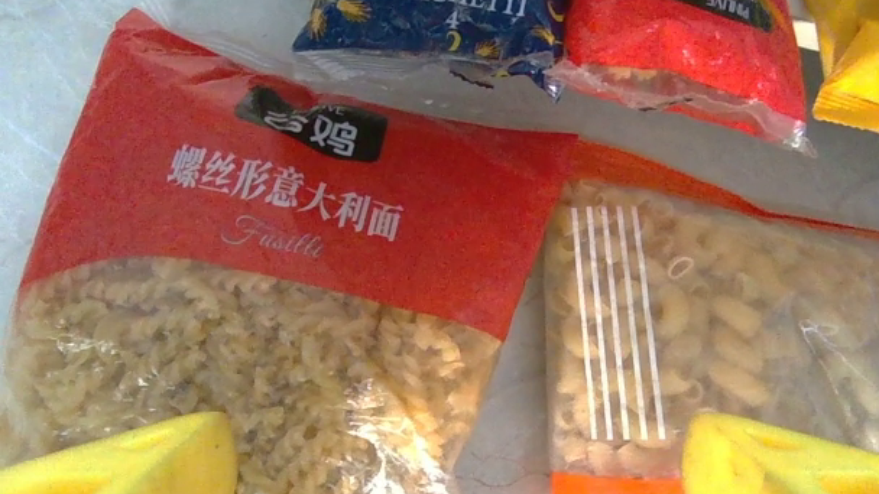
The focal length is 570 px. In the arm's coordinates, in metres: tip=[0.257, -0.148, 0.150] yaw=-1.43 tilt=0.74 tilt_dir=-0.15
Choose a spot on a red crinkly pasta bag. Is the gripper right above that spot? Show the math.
Red crinkly pasta bag: at (680, 26)
Going straight down, the gripper lands at: (384, 413)
Gap right in the picture ≈ 0.070 m
Gap up in the picture ≈ 0.104 m
Picture right, in the arm's axes = (cos(yaw), sin(yaw)) = (cos(-1.43), sin(-1.43)) = (0.140, -0.990)
Picture up, in the arm's axes = (-sin(yaw), cos(yaw)) = (0.990, 0.140)
Move = gap right × picture right + gap up × picture up = 0.070 × (0.140, -0.990) + 0.104 × (0.990, 0.140) = (0.113, -0.055) m
Goal = tip + move = (0.257, -0.148) + (0.113, -0.055) = (0.370, -0.203) m
Distance to move = √(0.113² + (-0.055)²) = 0.126 m
Lined up (within 0.02 m)? 0.126 ≥ 0.02, so no
